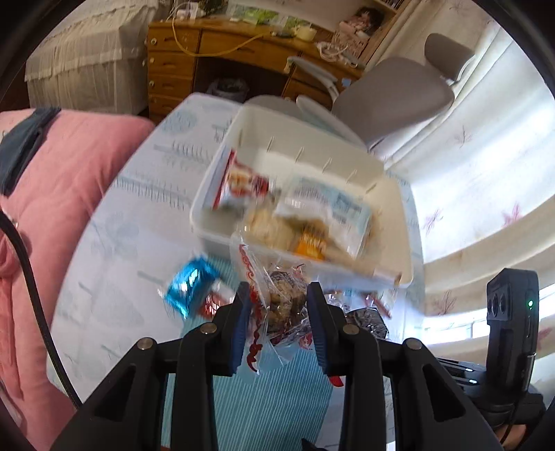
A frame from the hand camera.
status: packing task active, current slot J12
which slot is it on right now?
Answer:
it's on slot J12.
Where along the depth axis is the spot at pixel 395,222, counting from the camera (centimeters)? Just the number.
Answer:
33.7
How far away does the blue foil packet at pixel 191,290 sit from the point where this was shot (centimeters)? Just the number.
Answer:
23.6
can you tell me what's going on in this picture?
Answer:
a black gripper is holding a clear plastic packet over a table, next to an open box with several packaged items inside, in what looks like a bedroom.
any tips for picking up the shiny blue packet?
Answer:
pinch it gently by an edge
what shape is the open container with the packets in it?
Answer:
it's rectangular with an open top.
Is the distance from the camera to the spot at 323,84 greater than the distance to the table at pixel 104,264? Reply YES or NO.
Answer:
YES
